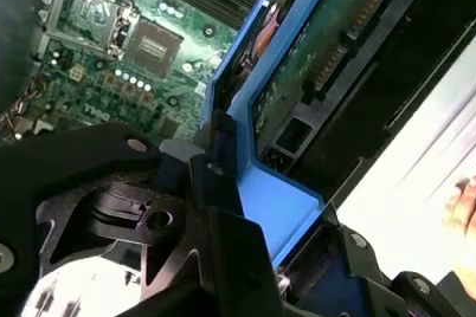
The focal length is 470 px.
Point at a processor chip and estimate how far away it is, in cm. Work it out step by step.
Position in the image: (153, 49)
Opposite edges: (132, 37), (174, 58)
Apparent span = √((174 − 132)² + (58 − 37)²) = 47 px
Real span ≈ 4.1 cm
Distance = focal length × real span ÷ apparent span = 470 × 4.1 ÷ 47 = 41.0 cm
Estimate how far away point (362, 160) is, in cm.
13.0
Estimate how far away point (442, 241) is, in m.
0.537
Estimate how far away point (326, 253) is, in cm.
12.9
